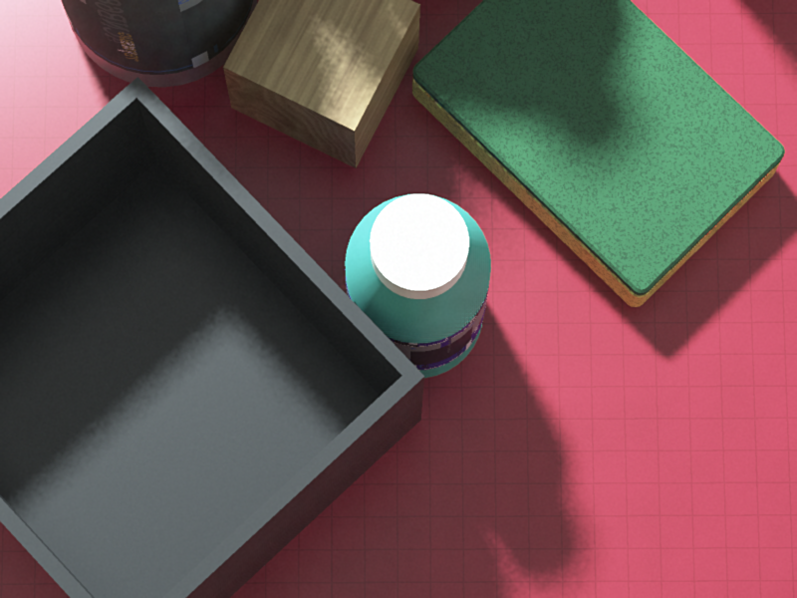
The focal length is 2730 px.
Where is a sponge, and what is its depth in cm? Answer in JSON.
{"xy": [599, 131], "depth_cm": 92.0}
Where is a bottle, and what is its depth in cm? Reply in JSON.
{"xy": [421, 278], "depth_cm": 82.9}
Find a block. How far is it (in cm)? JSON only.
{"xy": [323, 69], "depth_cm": 90.1}
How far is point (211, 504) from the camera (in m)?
0.916
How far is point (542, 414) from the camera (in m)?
0.926
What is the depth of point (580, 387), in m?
0.928
